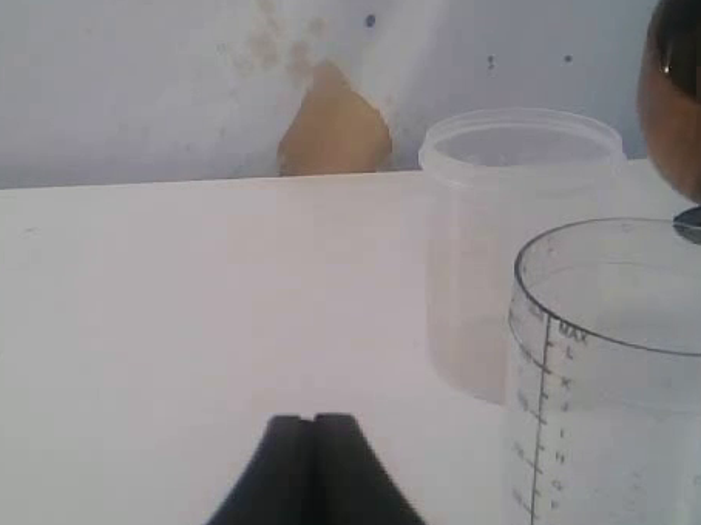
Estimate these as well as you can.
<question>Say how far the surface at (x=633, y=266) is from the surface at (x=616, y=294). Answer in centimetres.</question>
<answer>1.1</answer>
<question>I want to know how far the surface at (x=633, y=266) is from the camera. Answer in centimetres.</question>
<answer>27.5</answer>
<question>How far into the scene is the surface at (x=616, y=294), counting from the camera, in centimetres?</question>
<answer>27.6</answer>
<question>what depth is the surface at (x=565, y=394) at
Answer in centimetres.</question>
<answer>22.6</answer>
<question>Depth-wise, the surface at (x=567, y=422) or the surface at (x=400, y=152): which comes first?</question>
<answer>surface at (x=567, y=422)</answer>
